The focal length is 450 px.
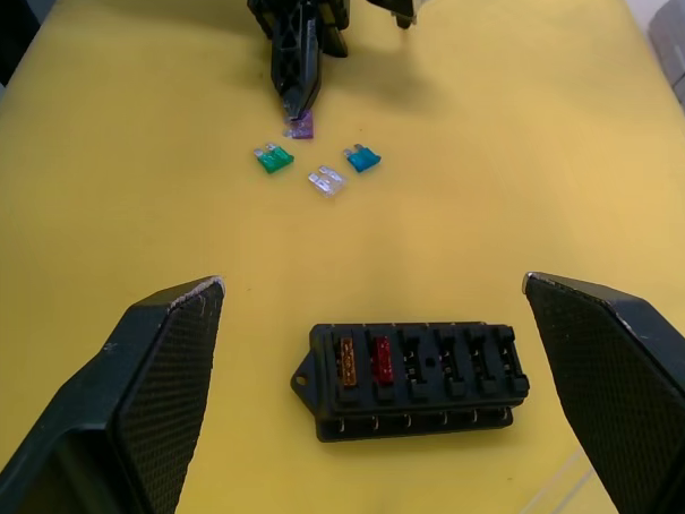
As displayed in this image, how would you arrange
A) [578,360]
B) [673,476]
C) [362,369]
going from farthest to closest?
[362,369], [578,360], [673,476]

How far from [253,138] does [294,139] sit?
0.080ft

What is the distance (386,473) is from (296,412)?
0.146 feet

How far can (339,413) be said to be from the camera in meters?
0.173

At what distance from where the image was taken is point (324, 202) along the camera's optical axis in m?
0.245

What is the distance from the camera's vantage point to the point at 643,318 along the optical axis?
7.3 centimetres

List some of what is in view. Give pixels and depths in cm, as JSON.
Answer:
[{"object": "box", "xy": [416, 379], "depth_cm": 18.3}]

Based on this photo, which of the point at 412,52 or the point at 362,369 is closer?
the point at 362,369

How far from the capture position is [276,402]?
0.616ft

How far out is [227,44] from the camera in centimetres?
28.3

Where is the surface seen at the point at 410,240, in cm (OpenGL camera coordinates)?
(3.7, 0.9, -24.6)

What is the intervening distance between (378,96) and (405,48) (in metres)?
0.064

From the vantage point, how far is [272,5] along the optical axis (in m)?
0.284

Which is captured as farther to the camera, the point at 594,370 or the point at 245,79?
the point at 245,79

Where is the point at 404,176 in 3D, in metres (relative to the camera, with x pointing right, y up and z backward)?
(0.037, 0.049, -0.268)

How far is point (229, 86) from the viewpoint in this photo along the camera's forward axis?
26.7cm

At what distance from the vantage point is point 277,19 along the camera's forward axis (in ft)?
0.938

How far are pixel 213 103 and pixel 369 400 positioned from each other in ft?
0.618
